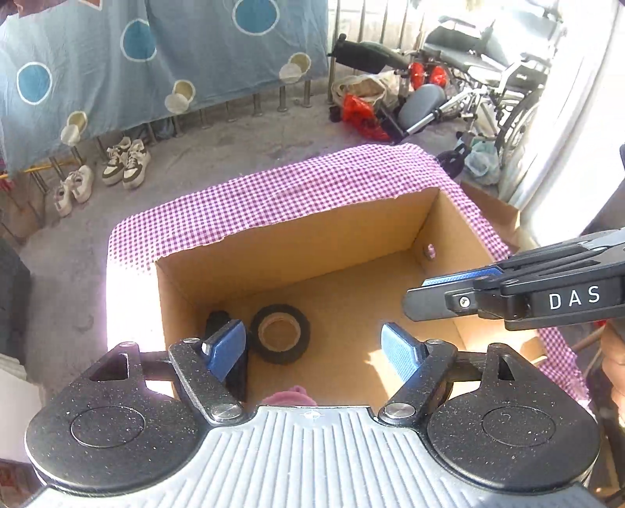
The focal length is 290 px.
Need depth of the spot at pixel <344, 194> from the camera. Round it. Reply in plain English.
The z-distance from the camera to the spot at pixel <344, 194> is 0.43 metres.
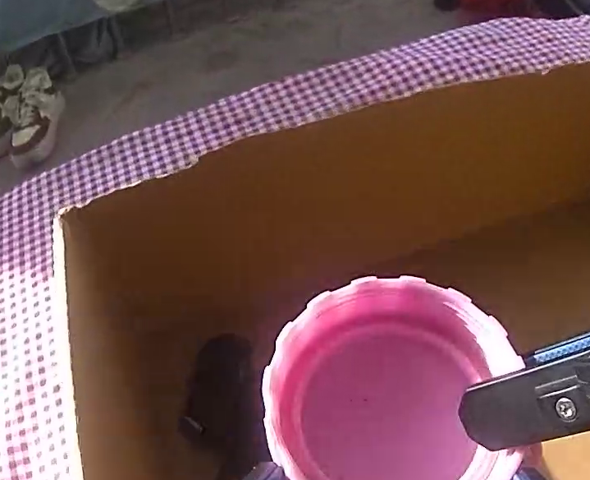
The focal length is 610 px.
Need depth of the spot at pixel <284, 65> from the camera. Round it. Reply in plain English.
The z-distance from the camera to the spot at pixel <284, 65> is 1.34 metres.
